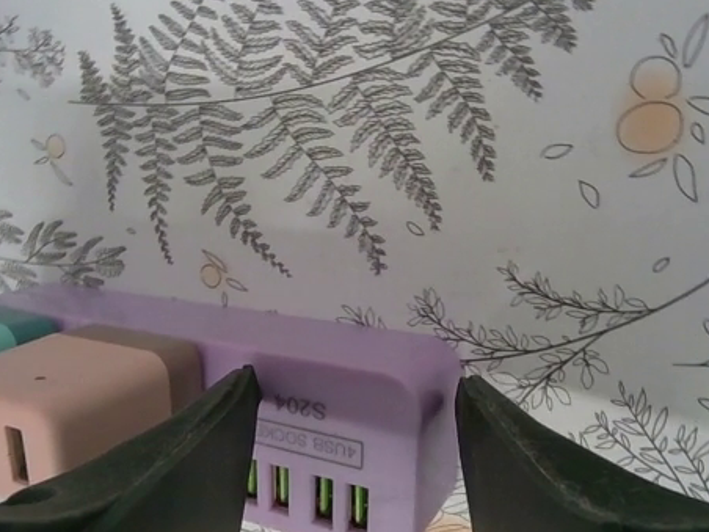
Pixel (548, 366) is further than pixel (695, 112) by how much? [cm] Round it. Just the number. 2
How far away from the viewer does pixel (488, 140) sit? [cm] Round it. Just the number. 15
I'd like the distance from the camera to pixel (524, 281). [cm] Round it. Just the number. 15
Please report the distance between the lens and pixel (617, 154). [cm] Round it. Just the number. 14
Distance of pixel (679, 487) from the lens? [cm] Round it. Just the number. 14
Where along the depth axis is pixel (146, 399), counting from the camera? [cm] Round it. Just the number. 14
What's the straight distance from pixel (524, 281) over to pixel (548, 366)? [cm] Round it. Just the number. 2
how far is it pixel (146, 399) to pixel (679, 487)
[cm] Round it. Just the number. 13
